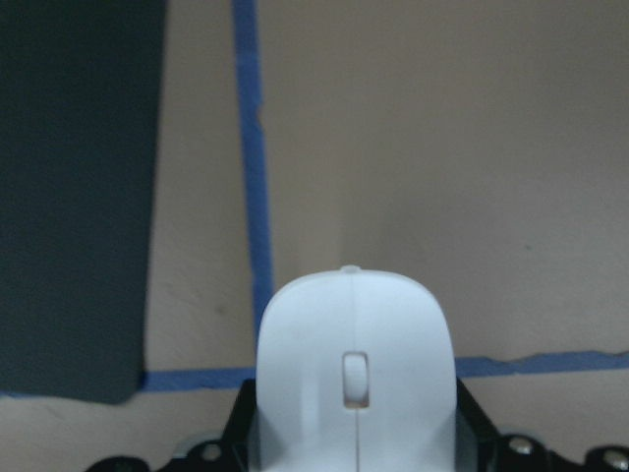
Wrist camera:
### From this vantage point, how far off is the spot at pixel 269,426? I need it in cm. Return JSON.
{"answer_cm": 12.4}

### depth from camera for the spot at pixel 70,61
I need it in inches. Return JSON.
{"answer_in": 7.1}

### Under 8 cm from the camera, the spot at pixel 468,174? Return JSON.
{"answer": false}

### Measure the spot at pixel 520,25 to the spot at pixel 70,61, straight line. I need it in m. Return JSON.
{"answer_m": 0.184}

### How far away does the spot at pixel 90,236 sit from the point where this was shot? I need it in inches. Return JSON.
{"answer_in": 7.4}

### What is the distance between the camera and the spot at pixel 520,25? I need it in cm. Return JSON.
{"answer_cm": 19.0}

